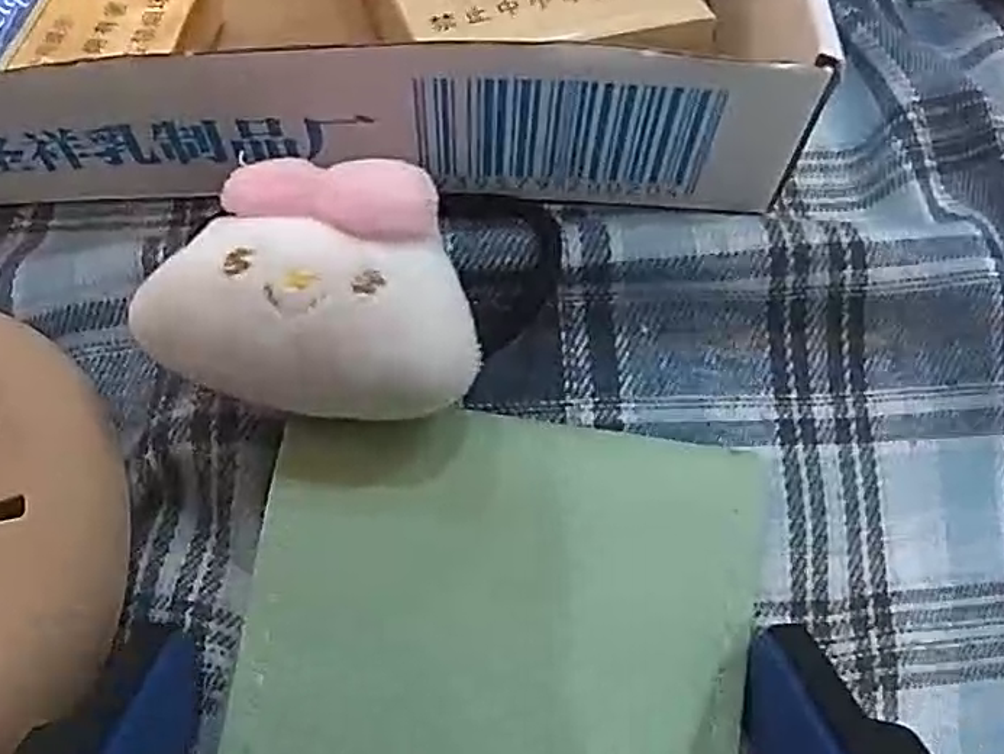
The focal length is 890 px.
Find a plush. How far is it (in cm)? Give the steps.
Location: (315, 305)
Endpoints: (138, 290), (464, 290)
Apparent size = 464 - 138 = 326 px
Physical size ~ 4.4 cm
Distance = focal length * physical size / apparent size = 890 * 4.4 / 326 = 12.0 cm
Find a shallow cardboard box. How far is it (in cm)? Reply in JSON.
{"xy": [181, 144], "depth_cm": 14.1}
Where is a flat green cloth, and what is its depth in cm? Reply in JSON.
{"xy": [487, 725], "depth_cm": 11.0}
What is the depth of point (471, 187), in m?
0.149
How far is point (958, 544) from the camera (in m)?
0.129
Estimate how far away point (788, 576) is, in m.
0.127
